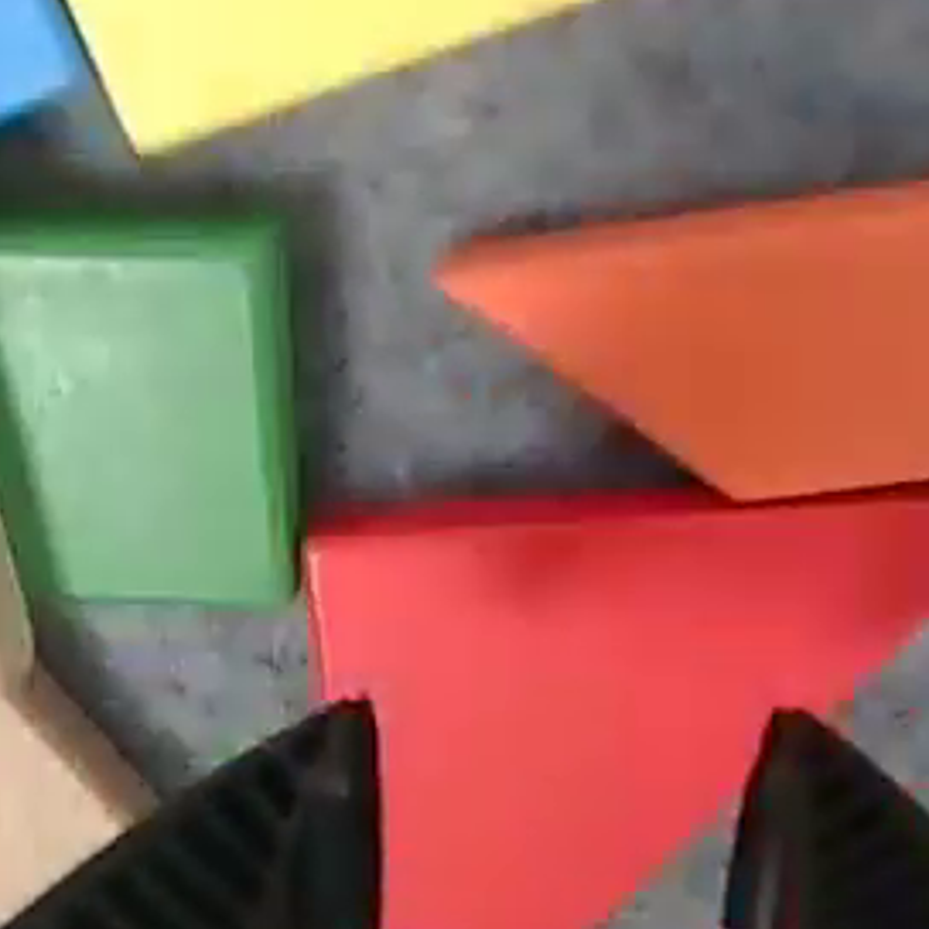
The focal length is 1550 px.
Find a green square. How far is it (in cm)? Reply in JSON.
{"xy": [117, 336], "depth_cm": 13.5}
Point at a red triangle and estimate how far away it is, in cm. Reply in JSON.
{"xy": [575, 664], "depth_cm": 14.8}
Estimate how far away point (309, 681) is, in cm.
16.1
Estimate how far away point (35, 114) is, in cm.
13.8
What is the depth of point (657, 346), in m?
0.136
